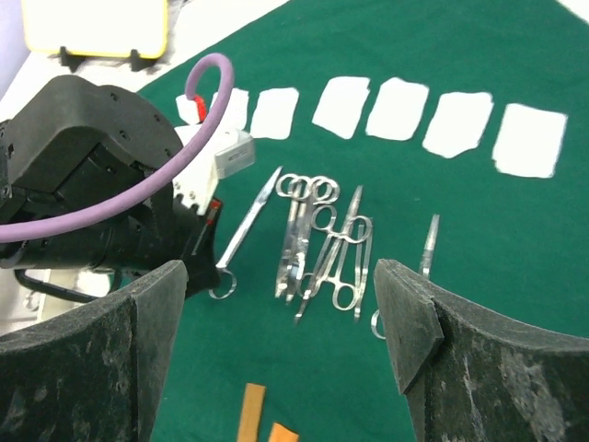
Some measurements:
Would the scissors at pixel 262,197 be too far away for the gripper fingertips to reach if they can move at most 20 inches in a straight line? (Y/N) N
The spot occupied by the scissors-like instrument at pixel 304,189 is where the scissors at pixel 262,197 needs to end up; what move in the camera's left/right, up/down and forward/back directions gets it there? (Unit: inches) 1.8 to the right, 0.3 up, 0.5 back
